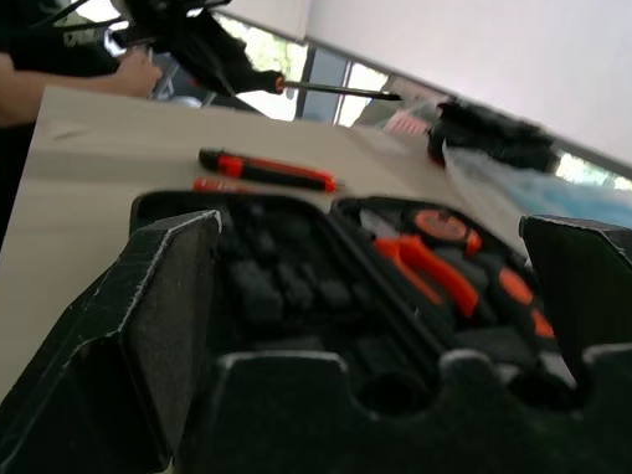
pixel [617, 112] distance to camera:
88.2 centimetres
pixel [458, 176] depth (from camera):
56.7 centimetres
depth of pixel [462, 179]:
56.0 centimetres
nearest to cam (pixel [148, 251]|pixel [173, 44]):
Pixel [148, 251]
